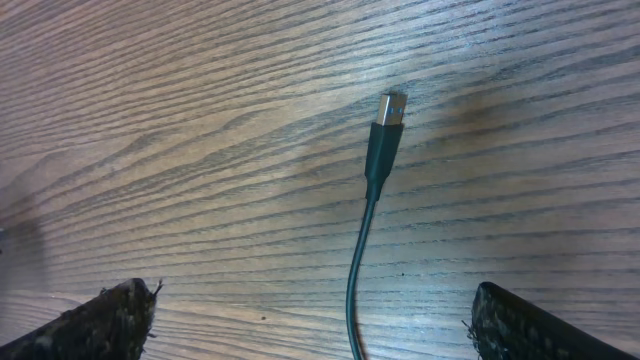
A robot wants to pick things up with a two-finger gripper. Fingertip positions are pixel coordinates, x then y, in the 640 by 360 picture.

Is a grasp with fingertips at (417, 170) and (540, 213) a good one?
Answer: No

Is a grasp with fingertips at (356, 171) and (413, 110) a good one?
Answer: No

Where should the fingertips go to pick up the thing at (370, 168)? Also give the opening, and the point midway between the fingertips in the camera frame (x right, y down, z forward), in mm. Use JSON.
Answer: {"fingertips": [[344, 133], [426, 151]], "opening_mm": 38, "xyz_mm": [30, -16, 148]}

